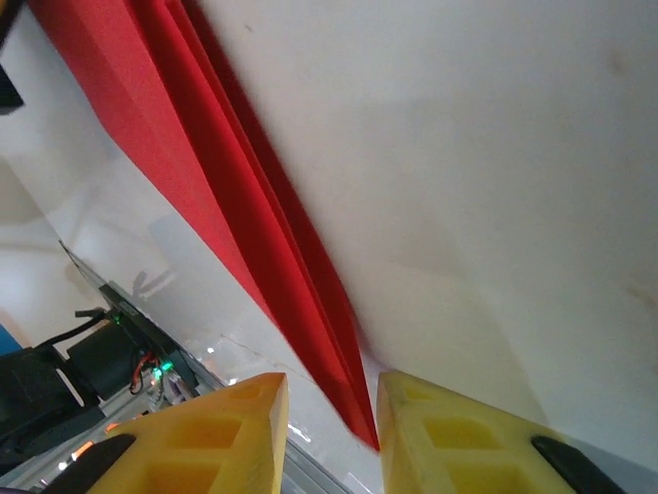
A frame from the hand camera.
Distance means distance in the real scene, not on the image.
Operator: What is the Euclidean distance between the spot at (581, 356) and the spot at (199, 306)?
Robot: 17.3 centimeters
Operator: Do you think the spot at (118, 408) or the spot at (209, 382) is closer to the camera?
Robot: the spot at (209, 382)
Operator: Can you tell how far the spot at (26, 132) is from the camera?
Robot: 29.0 centimeters
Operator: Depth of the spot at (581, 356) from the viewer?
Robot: 5.3 centimeters
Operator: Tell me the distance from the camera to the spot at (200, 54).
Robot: 7.2 centimeters
